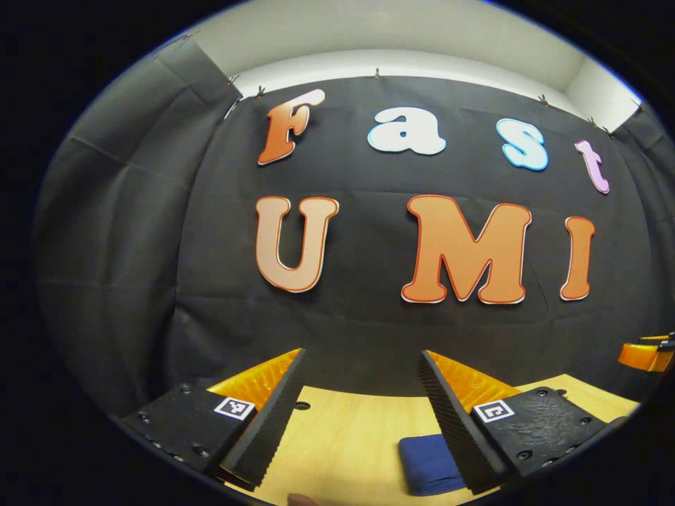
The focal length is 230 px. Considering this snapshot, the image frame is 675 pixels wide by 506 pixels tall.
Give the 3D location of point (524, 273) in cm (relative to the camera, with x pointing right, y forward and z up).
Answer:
(48.5, 43.8, -5.8)

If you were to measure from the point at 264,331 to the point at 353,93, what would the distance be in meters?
0.855

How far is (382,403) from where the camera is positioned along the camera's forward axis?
21.02 inches

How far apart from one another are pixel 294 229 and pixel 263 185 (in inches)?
7.40

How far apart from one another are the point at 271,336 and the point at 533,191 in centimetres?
90.0

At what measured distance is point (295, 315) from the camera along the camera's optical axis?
590 mm

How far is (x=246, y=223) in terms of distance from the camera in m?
0.616

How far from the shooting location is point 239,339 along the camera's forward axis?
0.597 metres

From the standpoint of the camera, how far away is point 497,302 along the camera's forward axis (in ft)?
1.481

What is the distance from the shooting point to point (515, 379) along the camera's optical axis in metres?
0.441

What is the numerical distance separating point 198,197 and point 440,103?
818mm

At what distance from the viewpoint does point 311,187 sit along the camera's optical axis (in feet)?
1.924

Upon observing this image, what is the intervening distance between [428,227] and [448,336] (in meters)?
0.328

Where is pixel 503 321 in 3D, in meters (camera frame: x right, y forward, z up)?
(0.437, 0.456, -0.211)

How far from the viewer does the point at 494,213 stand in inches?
17.95

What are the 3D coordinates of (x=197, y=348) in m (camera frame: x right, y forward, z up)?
(-0.452, 0.549, -0.332)

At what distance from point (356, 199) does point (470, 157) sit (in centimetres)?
33.7

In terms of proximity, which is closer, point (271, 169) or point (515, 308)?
point (515, 308)

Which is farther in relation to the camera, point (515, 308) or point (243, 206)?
point (243, 206)

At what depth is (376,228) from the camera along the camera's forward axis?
0.545 meters
